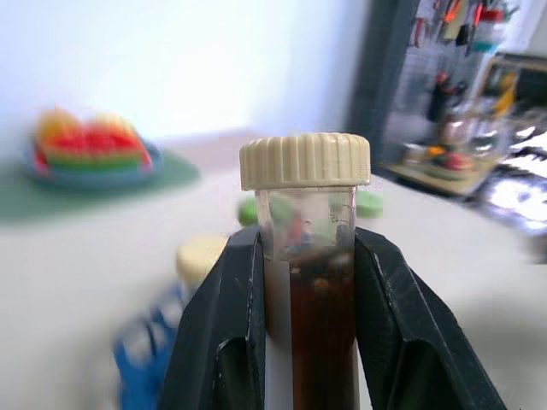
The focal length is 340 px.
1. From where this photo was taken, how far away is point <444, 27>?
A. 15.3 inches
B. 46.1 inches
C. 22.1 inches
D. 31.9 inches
B
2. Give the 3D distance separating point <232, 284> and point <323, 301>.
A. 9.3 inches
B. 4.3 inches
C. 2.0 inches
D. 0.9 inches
D
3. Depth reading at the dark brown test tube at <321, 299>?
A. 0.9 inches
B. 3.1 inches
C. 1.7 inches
B
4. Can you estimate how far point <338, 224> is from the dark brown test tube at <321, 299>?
0.7 inches
